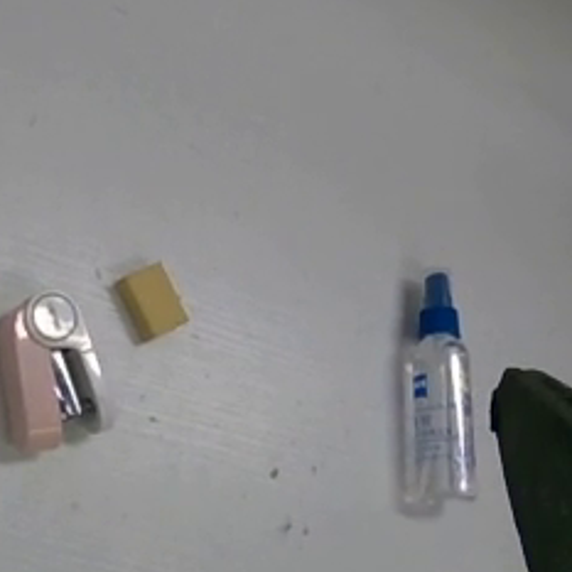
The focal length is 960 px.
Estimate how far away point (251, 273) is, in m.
0.50
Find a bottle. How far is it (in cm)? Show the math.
Location: (438, 406)
Edge pixels: (439, 273), (439, 499)
Span in the image = 499 − 273 = 226 px
Actual span ≈ 12.7 cm
Distance from the camera = focal length × actual span / span in the image = 960 × 12.7 / 226 = 53.9 cm
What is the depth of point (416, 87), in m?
0.61
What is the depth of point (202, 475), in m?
0.45
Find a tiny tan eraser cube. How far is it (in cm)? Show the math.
Location: (148, 293)
Edge pixels: (135, 271), (166, 332)
Span in the image = √((166 − 135)² + (332 − 271)²) = 68 px
Actual span ≈ 3.2 cm
Distance from the camera = focal length × actual span / span in the image = 960 × 3.2 / 68 = 45.2 cm
